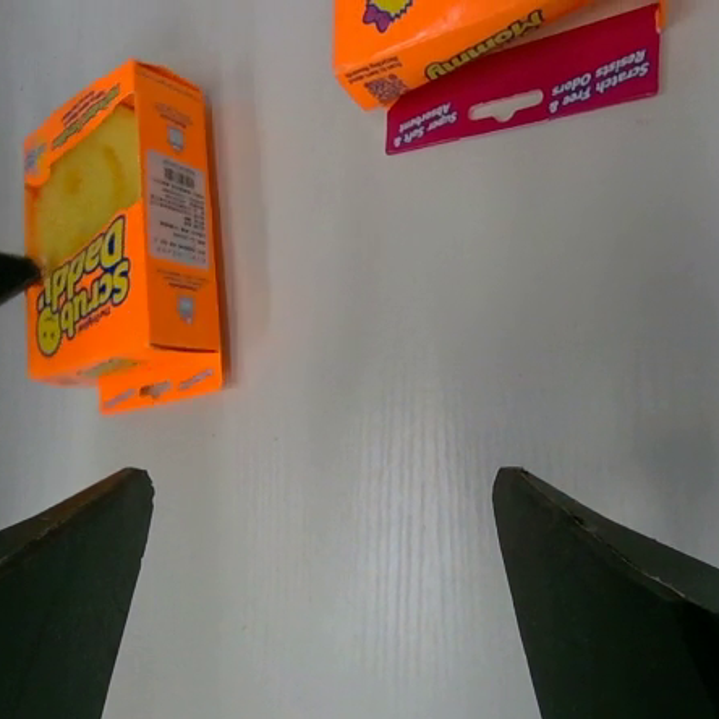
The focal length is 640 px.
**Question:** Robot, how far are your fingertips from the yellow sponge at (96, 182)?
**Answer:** The distance separating the yellow sponge at (96, 182) from the fingertips is 220mm.

